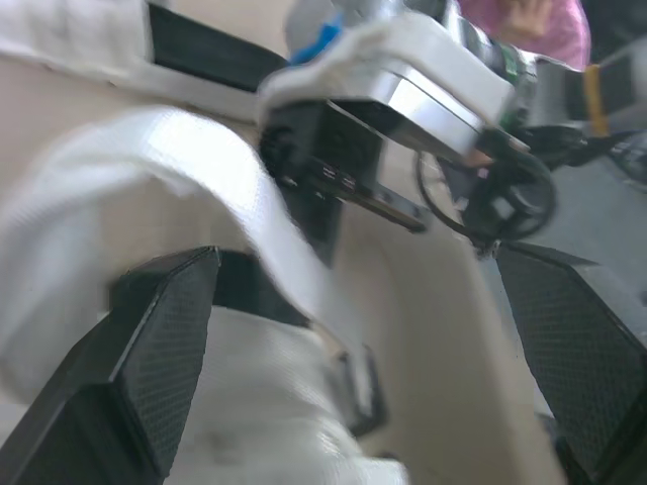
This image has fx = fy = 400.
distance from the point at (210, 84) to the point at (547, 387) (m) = 0.256
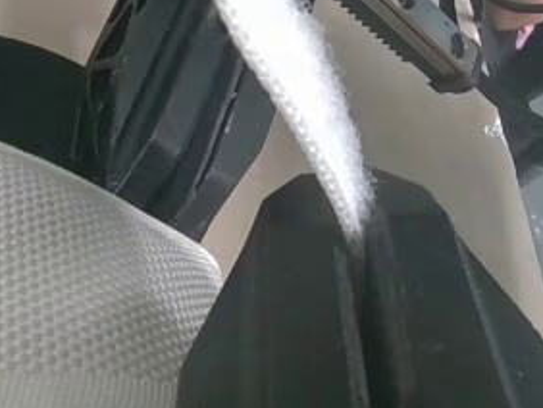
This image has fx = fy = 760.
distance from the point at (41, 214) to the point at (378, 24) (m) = 0.085
